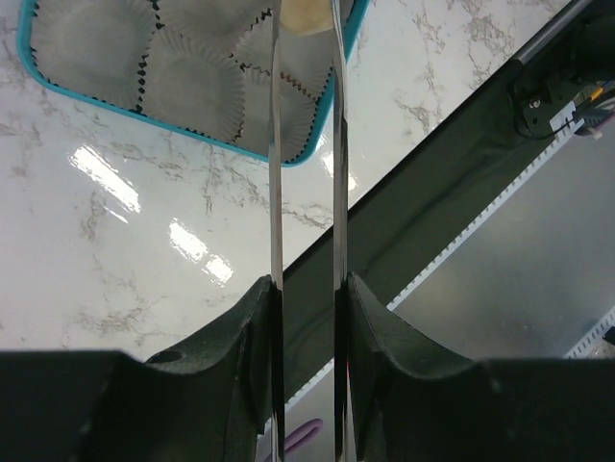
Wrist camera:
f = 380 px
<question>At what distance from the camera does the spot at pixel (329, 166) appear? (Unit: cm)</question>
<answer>34.8 cm</answer>
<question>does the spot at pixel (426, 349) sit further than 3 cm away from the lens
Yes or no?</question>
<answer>yes</answer>
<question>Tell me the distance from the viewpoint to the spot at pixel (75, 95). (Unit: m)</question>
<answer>0.214 m</answer>
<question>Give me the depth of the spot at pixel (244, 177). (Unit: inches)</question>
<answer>12.7 in</answer>
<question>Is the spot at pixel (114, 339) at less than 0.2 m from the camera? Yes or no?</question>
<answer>no</answer>
